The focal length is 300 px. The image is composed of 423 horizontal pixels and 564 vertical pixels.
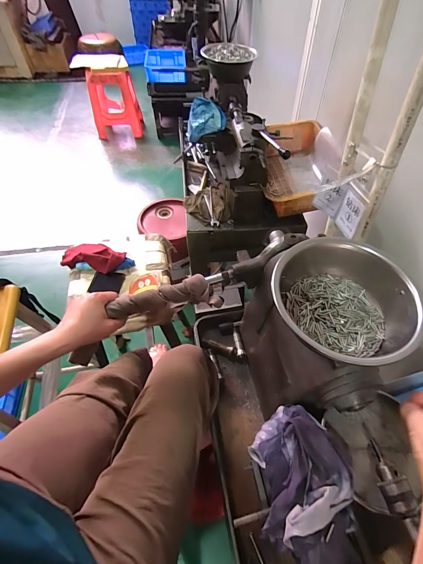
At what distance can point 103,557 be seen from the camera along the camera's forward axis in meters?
0.34

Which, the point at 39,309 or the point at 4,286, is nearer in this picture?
the point at 4,286

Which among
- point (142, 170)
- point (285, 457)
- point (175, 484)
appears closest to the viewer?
point (285, 457)

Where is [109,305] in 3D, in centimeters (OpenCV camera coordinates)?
(-15.6, 3.6, 48.5)

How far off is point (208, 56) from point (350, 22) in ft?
2.28

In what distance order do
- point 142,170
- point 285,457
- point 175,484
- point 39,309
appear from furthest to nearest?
point 142,170 → point 39,309 → point 175,484 → point 285,457

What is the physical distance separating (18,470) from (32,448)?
1.29 inches

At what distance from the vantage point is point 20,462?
436 mm

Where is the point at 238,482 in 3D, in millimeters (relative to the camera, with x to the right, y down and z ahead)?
(52, 347, 512)

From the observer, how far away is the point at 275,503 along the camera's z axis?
321 millimetres

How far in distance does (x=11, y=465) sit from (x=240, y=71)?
109.3 cm

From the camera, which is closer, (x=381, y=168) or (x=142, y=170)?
(x=381, y=168)

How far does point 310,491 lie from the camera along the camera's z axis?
30.8 centimetres

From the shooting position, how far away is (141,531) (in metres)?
0.36

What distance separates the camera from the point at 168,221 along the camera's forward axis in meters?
1.47

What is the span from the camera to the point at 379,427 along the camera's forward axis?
410mm

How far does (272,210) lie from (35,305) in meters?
0.77

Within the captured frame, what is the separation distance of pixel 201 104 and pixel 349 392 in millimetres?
930

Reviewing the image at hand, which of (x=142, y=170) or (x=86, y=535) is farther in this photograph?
(x=142, y=170)

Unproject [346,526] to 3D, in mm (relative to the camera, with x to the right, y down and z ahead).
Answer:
(145, 258, 301)

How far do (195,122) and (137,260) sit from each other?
459 millimetres

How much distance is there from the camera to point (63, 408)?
540 millimetres

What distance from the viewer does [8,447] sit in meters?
0.46
